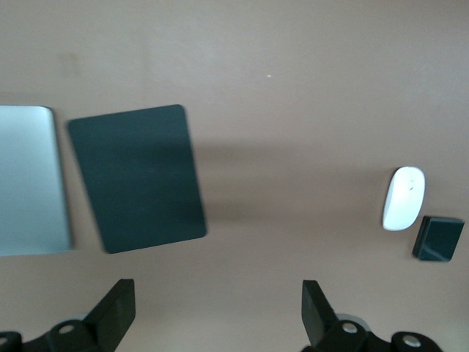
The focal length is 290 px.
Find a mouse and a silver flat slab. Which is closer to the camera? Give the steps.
Mouse: at (403, 199), depth ≈ 46.1 cm
Silver flat slab: at (29, 184), depth ≈ 38.5 cm
Comparison: 38.5 < 46.1
Answer: silver flat slab
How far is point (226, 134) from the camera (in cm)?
41.6
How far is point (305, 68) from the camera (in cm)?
40.5
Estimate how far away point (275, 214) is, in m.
0.463
